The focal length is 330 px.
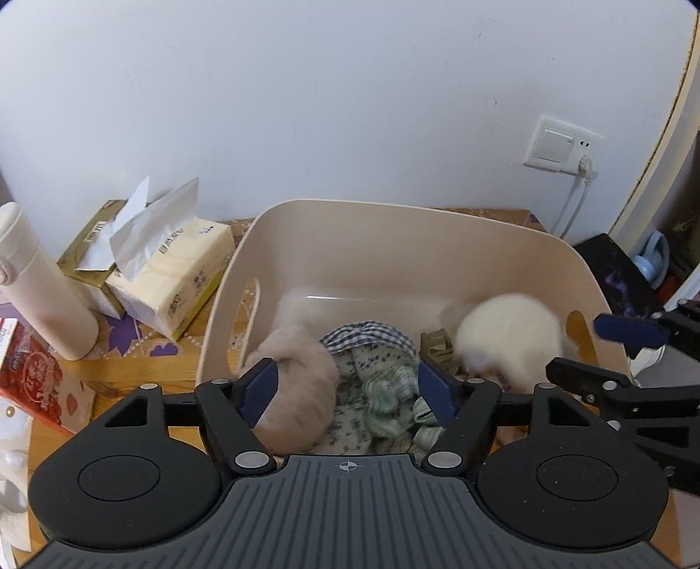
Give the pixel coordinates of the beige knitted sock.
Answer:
[297,384]

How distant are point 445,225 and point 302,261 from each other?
13.4cm

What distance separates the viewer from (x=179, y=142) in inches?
12.02

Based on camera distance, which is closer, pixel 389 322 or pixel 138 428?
pixel 138 428

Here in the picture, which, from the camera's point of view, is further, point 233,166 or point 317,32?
point 233,166

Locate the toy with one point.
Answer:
[511,337]

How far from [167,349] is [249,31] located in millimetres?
332

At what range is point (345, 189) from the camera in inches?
16.30

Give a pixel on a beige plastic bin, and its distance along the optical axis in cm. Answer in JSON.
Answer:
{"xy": [394, 207], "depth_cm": 26.0}

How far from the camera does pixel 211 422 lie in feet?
0.242

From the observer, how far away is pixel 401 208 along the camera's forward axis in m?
0.260

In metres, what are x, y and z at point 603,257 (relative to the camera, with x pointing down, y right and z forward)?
(-0.089, 0.552, 0.559)

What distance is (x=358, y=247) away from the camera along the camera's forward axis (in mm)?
292

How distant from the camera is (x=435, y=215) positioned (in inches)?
10.33

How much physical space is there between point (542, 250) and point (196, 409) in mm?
303

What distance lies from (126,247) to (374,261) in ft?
0.745

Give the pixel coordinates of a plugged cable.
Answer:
(586, 167)

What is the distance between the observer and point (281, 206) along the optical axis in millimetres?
251

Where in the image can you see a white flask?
(40, 289)

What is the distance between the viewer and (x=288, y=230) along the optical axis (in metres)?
0.271

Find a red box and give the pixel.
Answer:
[29,376]

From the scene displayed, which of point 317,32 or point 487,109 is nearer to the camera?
point 317,32

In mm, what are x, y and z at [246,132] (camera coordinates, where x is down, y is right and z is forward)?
(-188, -121, 323)
